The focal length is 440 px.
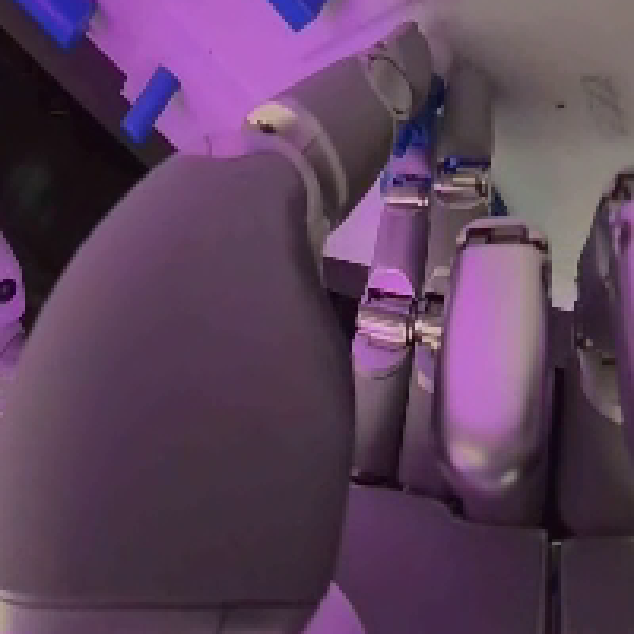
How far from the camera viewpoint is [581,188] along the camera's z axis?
133mm

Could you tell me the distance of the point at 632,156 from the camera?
0.351 ft

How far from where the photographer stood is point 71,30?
0.731 ft

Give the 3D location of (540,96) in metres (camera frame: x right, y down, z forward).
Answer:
(0.068, -0.051, 0.112)

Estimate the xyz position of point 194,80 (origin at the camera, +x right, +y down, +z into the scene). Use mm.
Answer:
(-73, -110, 232)

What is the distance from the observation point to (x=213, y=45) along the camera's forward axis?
0.636ft

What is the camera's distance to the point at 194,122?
27.7 cm

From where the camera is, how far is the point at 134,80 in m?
0.277

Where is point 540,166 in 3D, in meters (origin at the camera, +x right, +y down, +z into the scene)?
(0.080, -0.041, 0.137)

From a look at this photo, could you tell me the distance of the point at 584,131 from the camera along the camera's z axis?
0.367 feet

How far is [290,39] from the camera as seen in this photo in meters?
0.153

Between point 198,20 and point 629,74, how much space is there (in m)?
0.180

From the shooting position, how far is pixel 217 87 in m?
0.226
